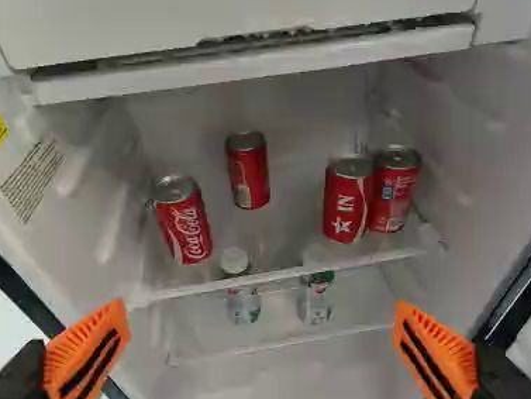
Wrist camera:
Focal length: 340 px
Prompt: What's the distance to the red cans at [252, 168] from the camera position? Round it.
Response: 0.46 metres, roughly.

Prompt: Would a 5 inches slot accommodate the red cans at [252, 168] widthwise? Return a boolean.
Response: true

